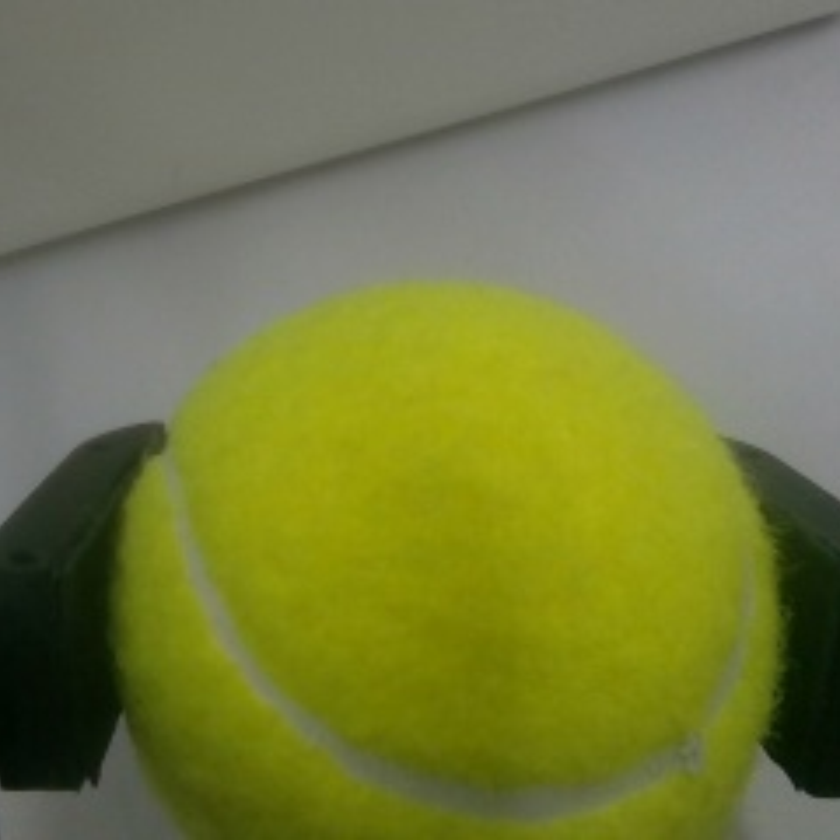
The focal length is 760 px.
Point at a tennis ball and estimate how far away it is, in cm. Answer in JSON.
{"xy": [442, 610], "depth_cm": 6.3}
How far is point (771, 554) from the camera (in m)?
0.08
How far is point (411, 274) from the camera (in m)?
0.16
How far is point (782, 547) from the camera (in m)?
0.08
